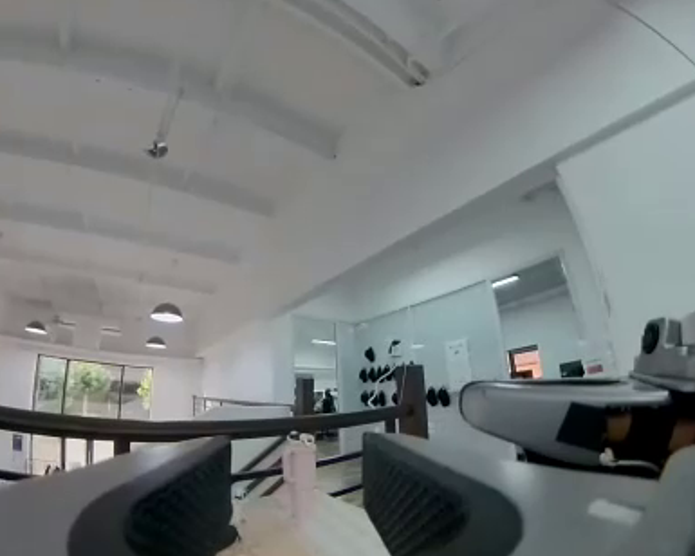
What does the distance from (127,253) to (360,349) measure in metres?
4.99

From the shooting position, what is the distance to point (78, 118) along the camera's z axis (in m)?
2.03

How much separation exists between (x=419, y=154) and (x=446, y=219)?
64.0cm

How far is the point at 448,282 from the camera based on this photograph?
4.07 m

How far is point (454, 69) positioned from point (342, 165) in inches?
58.21

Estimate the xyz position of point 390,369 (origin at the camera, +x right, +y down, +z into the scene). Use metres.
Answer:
(0.764, 1.541, 4.495)

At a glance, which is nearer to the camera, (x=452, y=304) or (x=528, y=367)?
(x=452, y=304)

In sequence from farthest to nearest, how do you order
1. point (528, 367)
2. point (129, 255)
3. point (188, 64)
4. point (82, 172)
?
point (528, 367)
point (129, 255)
point (82, 172)
point (188, 64)

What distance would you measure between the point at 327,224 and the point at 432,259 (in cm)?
208.2

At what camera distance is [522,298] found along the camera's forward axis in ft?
22.38

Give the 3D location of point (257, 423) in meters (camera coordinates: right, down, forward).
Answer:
(-0.381, 0.632, 1.035)

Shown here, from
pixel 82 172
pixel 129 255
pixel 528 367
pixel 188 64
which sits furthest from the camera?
pixel 528 367

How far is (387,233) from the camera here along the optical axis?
7.379 ft

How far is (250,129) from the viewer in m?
2.82

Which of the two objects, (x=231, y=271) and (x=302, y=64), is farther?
(x=231, y=271)

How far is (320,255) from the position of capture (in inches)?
116.84

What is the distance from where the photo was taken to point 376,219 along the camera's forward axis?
2.38 m

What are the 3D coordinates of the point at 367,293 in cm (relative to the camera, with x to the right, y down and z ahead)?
(38.6, 29.2, 527.3)

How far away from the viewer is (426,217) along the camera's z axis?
1.97 m

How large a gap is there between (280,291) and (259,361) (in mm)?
1485

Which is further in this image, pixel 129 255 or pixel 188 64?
pixel 129 255

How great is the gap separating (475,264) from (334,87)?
2876mm

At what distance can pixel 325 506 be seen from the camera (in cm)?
75.1
